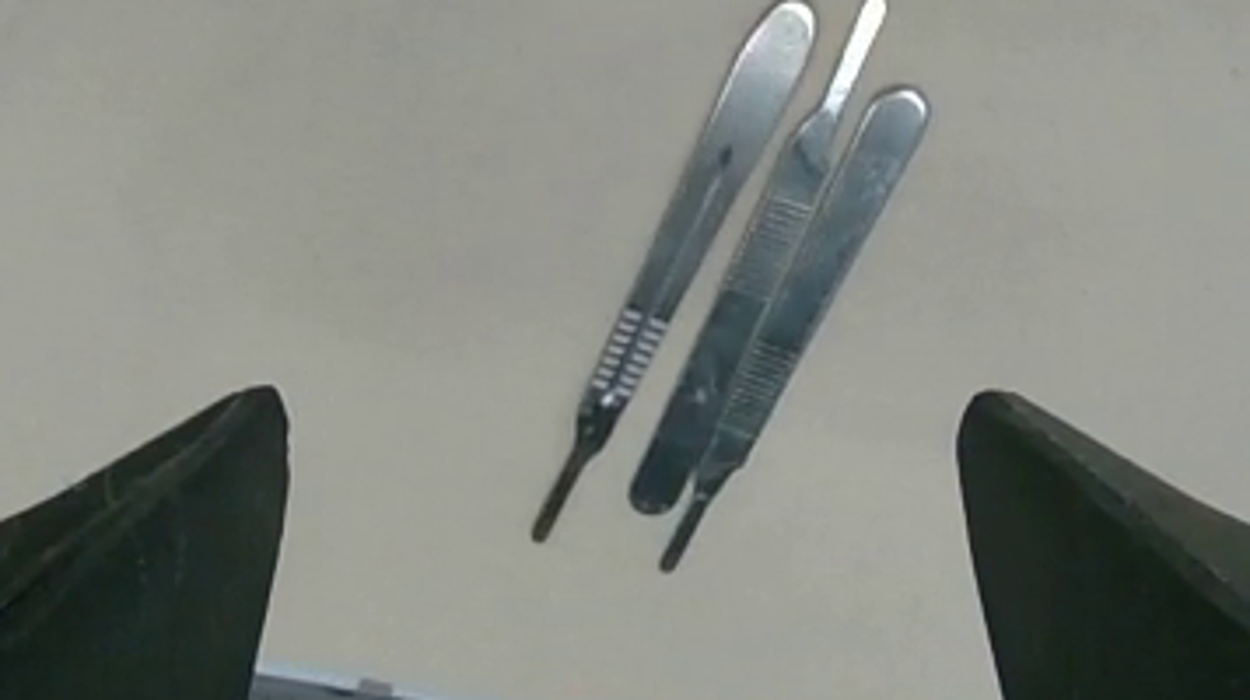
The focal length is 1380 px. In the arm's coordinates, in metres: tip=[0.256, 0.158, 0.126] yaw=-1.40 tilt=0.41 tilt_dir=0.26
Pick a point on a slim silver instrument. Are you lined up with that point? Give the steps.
Slim silver instrument: pixel (765, 75)
Where the gripper would land: (651, 64)
Gap right in the picture ≈ 0.021 m
Gap up in the picture ≈ -0.002 m
Picture right, in the arm's axes = (cos(yaw), sin(yaw)) = (cos(-1.40), sin(-1.40)) = (0.170, -0.985)
Picture up, in the arm's axes = (-sin(yaw), cos(yaw)) = (0.985, 0.170)
Move = gap right × picture right + gap up × picture up = 0.021 × (0.170, -0.985) + (-0.002) × (0.985, 0.170) = (0.002, -0.021) m
Goal = tip + move = (0.256, 0.158) + (0.002, -0.021) = (0.258, 0.137) m
Length of the move = √(0.002² + (-0.021)²) = 0.021 m
Lined up (within 0.02 m)? 0.021 ≥ 0.02, so no
